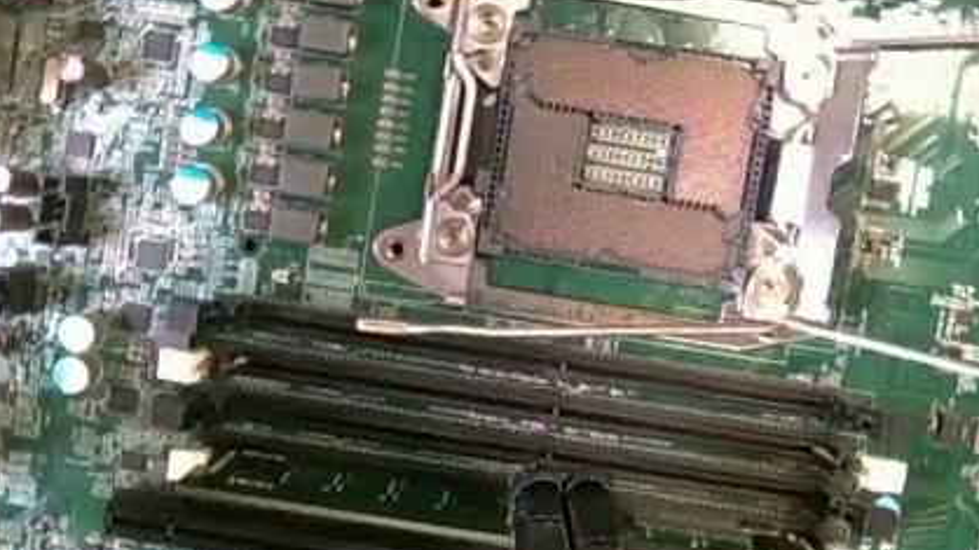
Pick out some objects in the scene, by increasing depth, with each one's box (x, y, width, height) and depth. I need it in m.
1. silver cylindrical capacitor: [59, 51, 51, 38], 0.192 m
2. silver cylindrical capacitor: [178, 105, 54, 42], 0.195 m
3. silver cylindrical capacitor: [56, 311, 52, 45], 0.198 m
4. black RAM slot: [201, 300, 684, 138], 0.198 m
5. black RAM slot: [234, 346, 612, 124], 0.203 m
6. black RAM slot: [211, 379, 623, 122], 0.204 m

